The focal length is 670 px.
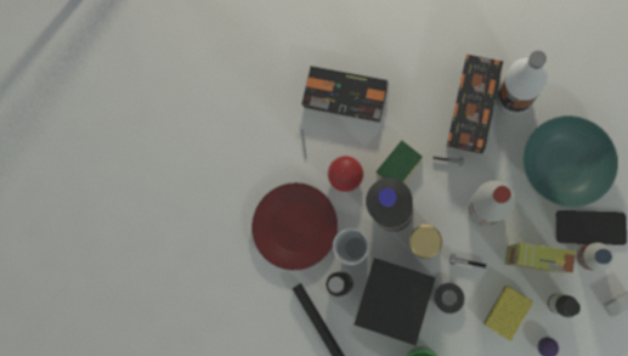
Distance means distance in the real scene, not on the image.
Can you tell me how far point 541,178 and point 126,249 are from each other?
93.3cm

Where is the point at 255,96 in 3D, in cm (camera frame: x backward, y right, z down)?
(-154.2, -13.4, -18.9)

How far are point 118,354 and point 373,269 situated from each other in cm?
60.4

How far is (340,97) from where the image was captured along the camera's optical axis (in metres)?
1.47

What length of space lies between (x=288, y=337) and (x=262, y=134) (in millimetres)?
452

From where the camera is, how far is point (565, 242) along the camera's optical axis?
4.554ft

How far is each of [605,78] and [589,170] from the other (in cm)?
21.2

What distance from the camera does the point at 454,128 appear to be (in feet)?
4.56

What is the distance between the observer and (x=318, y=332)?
4.686 ft

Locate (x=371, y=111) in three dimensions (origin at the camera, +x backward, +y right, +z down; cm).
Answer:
(-145.7, 12.6, -14.8)

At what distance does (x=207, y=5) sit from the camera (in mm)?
1591

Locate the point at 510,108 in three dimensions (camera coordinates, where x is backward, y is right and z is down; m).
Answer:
(-1.390, 0.419, -0.147)

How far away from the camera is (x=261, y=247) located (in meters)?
1.48

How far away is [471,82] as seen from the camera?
1398mm

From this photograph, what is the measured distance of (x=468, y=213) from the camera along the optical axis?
1.43 metres

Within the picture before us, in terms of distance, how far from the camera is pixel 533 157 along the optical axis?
141.2 centimetres
